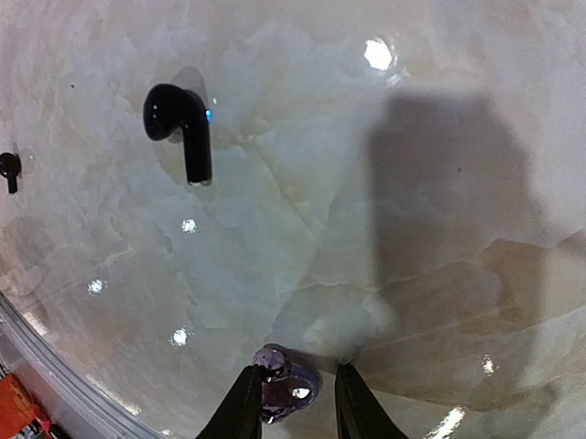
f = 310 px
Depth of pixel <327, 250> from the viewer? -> approximately 8.4 cm
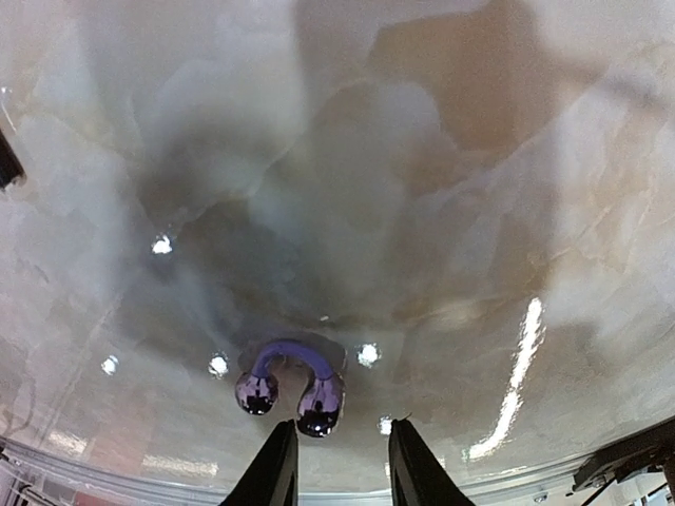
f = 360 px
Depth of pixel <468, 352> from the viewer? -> approximately 8.9 cm
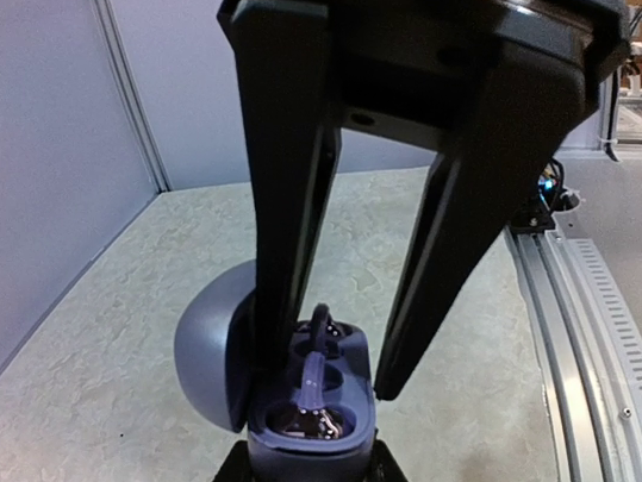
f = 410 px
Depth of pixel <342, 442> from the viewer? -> approximately 7.0 cm
